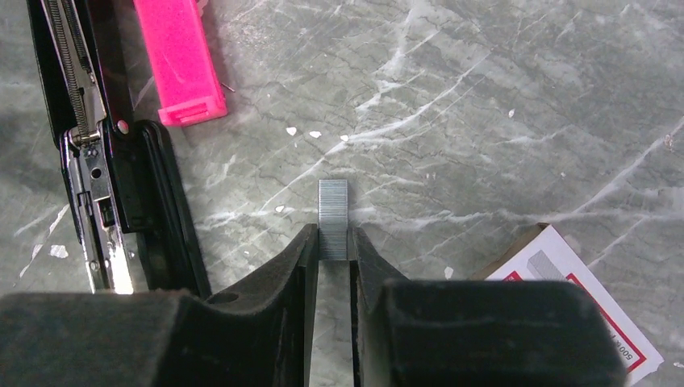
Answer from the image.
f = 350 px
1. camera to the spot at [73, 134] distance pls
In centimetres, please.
13.4 centimetres
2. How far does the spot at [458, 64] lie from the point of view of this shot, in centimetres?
15.5 centimetres
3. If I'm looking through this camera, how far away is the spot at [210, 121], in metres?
0.159 metres
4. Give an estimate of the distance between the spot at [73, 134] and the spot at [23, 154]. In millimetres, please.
55 millimetres
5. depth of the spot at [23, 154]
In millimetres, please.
163 millimetres
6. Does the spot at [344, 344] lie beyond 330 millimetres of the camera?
no
